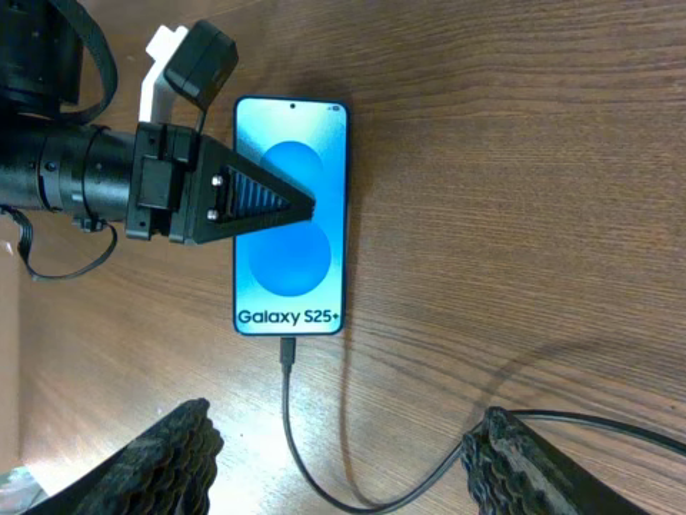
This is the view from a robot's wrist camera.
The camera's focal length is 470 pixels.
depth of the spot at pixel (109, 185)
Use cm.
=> 26.3 centimeters.
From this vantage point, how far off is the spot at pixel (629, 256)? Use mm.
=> 217 millimeters.
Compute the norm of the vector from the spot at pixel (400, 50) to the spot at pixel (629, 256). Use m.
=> 0.185 meters.
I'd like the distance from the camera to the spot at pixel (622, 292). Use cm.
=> 22.0 centimeters.
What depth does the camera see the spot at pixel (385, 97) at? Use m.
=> 0.308 meters.
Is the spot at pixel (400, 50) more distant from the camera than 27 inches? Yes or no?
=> No.
